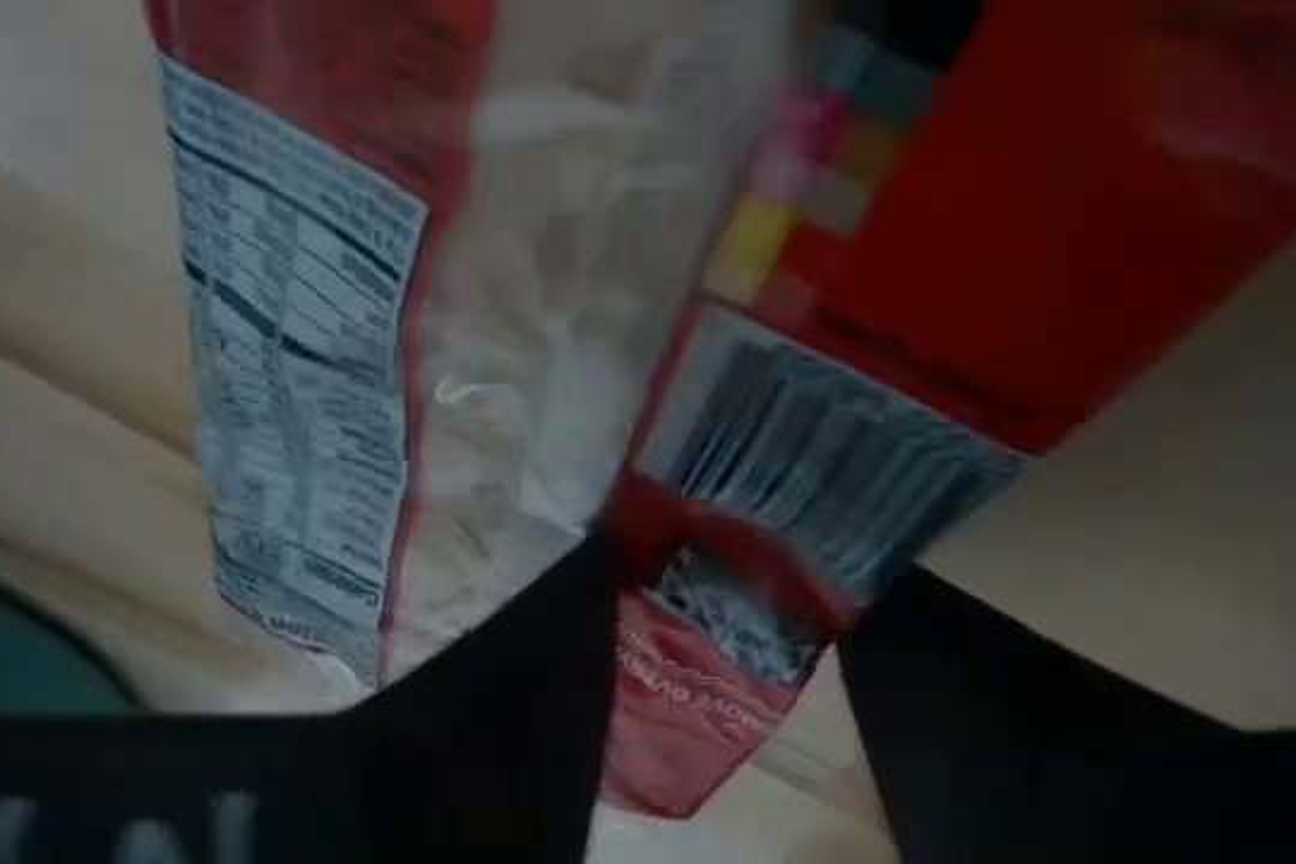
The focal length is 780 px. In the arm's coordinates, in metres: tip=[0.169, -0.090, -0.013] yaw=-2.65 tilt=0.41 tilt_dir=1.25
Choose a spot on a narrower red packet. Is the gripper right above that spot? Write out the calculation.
Narrower red packet: pixel (985, 243)
Where the gripper would land: (739, 574)
Error right in the image ≈ 0.021 m
Error up in the image ≈ 0.054 m
Image right, in the arm's axes = (cos(yaw), sin(yaw)) = (cos(-2.65), sin(-2.65)) = (-0.882, -0.472)
Image up, in the arm's axes = (-sin(yaw), cos(yaw)) = (0.472, -0.882)
Move = error right * image right + error up * image up = 0.021 * (-0.882, -0.472) + 0.054 * (0.472, -0.882) = (0.007, -0.058) m
New position = tip + move = (0.169, -0.090) + (0.007, -0.058) = (0.176, -0.148) m
Length of the move = sqrt(0.007^2 + (-0.058)^2) = 0.058 m
Lined up (within 0.02 m)? 0.058 >= 0.02, so no
